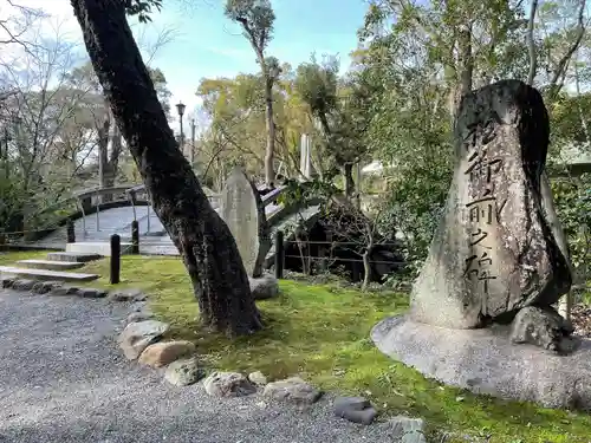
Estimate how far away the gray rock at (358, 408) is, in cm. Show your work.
Edge pixels: (332, 405), (378, 414)
Actual size ≈ 28.0 cm
Size in the image = √((378 − 332)² + (414 − 405)²) = 47 px
Focal length ≈ 450 px
Depth = focal length × actual size / size in the image = 450 × 28.0 / 47 = 268.1 cm
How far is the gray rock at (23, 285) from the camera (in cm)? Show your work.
Edge pixels: (12, 283), (34, 285)
Actual size ≈ 34.3 cm
Size in the image = √((34 − 12)² + (285 − 283)²) = 22 px
Depth = focal length × actual size / size in the image = 450 × 34.3 / 22 = 701.6 cm
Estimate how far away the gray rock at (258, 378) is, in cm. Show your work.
Edge pixels: (248, 378), (267, 378)
Actual size ≈ 13.6 cm
Size in the image = 267 − 248 = 19 px
Depth = focal length × actual size / size in the image = 450 × 13.6 / 19 = 322.1 cm
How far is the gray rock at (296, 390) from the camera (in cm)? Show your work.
Edge pixels: (265, 385), (322, 395)
Actual size ≈ 38.0 cm
Size in the image = √((322 − 265)² + (395 − 385)²) = 58 px
Depth = focal length × actual size / size in the image = 450 × 38.0 / 58 = 294.8 cm
